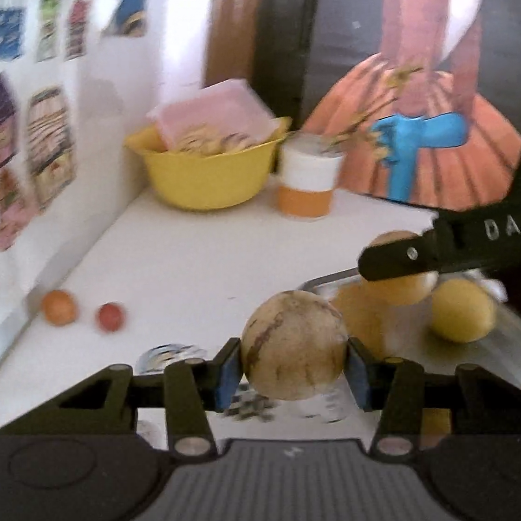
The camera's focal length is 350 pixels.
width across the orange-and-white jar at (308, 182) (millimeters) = 80
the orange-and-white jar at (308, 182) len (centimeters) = 12
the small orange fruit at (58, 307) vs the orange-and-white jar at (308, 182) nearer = small orange fruit
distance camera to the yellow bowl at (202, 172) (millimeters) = 381
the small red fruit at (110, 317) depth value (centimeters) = 25
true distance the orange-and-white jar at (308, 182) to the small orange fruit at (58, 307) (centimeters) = 32
